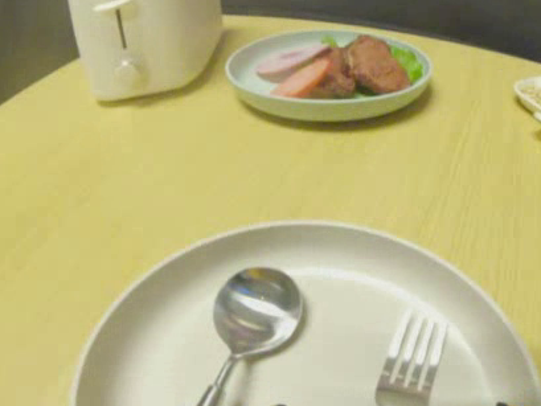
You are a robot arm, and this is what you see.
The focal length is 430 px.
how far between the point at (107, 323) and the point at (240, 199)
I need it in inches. 5.9 inches
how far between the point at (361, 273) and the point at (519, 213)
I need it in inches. 5.5 inches
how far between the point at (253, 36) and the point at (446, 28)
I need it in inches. 11.9 inches
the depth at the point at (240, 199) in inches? 12.7 inches
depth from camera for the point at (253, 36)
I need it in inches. 24.0 inches
